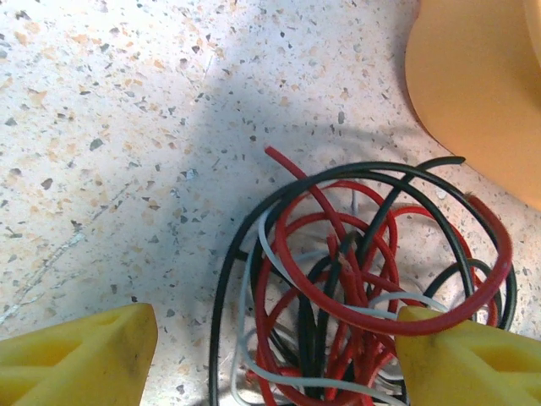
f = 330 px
From where the picture was taken, point [258, 210] is about 4.7 inches away.
Measured from the camera, the farther of point [119, 76] and point [379, 240] is point [379, 240].
Looking at point [523, 144] and point [365, 23], the one further back is point [365, 23].
Seen from the camera, point [540, 238] lies at a depth of 7.2 inches.
The depth of point [172, 58] is 4.6 inches.
Measured point to point, point [365, 23] and point [258, 210] are 3.9 inches apart.
